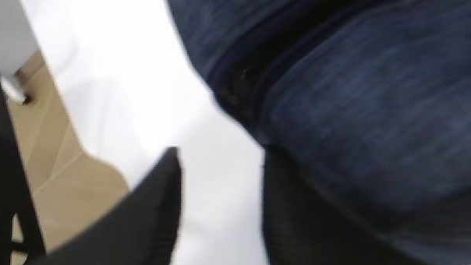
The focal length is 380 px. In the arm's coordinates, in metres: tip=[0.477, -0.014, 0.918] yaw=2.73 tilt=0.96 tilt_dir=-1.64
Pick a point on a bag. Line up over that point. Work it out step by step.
Bag: pixel (279, 24)
Where the gripper would land: (317, 224)
Gap right in the picture ≈ 0.029 m, ignoring height (the point only appears left of the landing spot because of the viewpoint)
Gap up in the picture ≈ 0.032 m
Picture right, in the arm's axes = (cos(yaw), sin(yaw)) = (cos(2.73), sin(2.73)) = (-0.916, 0.400)
Picture up, in the arm's axes = (-sin(yaw), cos(yaw)) = (-0.400, -0.916)
Move = gap right * picture right + gap up * picture up = 0.029 * (-0.916, 0.400) + 0.032 * (-0.400, -0.916) = (-0.039, -0.018) m
Target = tip + move = (0.477, -0.014) + (-0.039, -0.018) = (0.438, -0.032) m
Distance to move = sqrt((-0.039)^2 + (-0.018)^2) = 0.043 m
Already lined up (within 0.02 m)? 0.043 >= 0.02, so no
